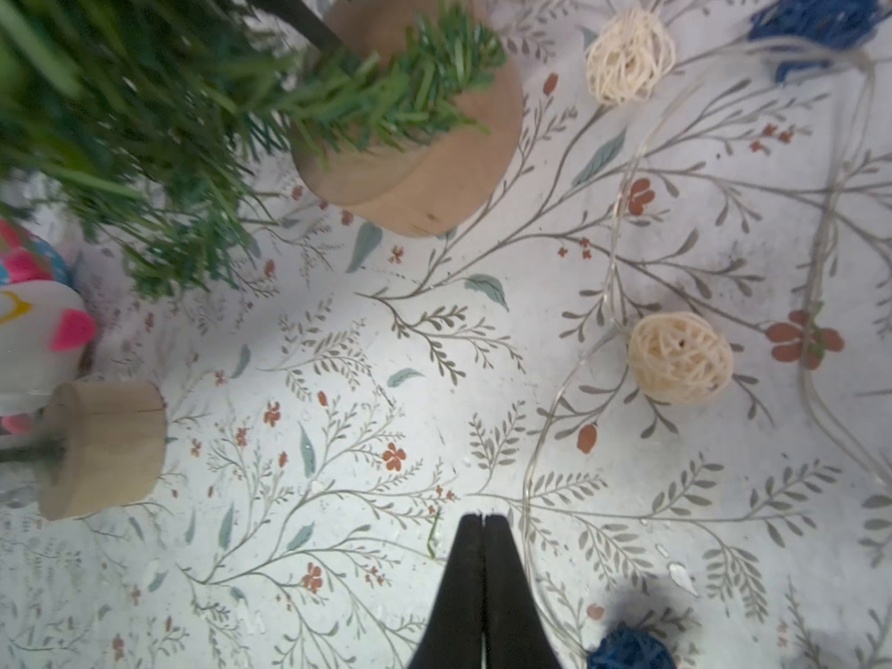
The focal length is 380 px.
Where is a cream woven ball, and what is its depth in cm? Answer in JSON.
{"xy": [679, 354], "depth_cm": 12.0}
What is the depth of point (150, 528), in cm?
30.8
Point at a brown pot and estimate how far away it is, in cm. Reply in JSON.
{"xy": [415, 191], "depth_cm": 16.4}
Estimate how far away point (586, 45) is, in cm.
17.5
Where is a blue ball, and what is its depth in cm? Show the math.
Location: (630, 648)
Edges: (597, 648), (667, 648)
Size in the image = 667 - 597 = 70 px
Actual size ~ 2.3 cm
Distance = focal length * actual size / size in the image = 380 * 2.3 / 70 = 12.5 cm
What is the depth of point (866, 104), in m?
0.126
